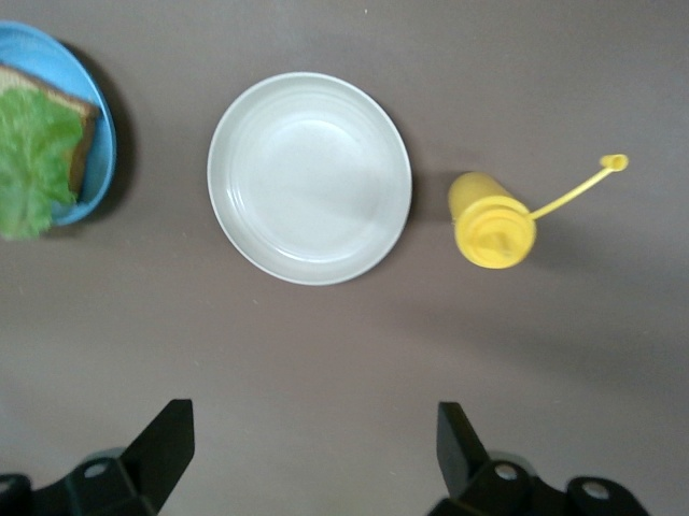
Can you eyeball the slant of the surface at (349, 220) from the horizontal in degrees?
3
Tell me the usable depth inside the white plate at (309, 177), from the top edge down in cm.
1.7
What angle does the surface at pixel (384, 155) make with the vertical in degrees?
63
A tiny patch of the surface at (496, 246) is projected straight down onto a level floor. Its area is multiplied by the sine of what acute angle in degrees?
79
